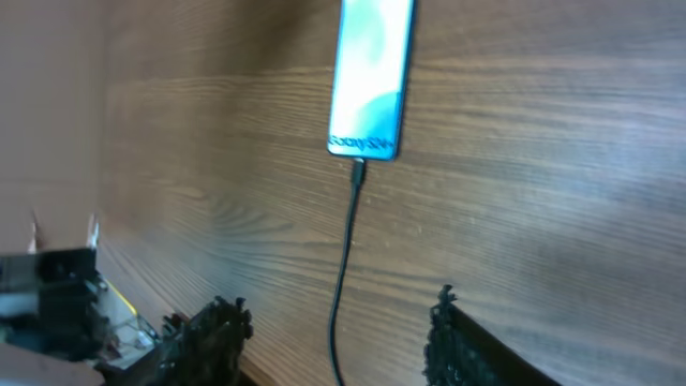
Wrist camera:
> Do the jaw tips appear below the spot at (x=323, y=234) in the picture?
Yes
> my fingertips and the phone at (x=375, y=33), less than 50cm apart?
Yes
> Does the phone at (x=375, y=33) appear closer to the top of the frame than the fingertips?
Yes
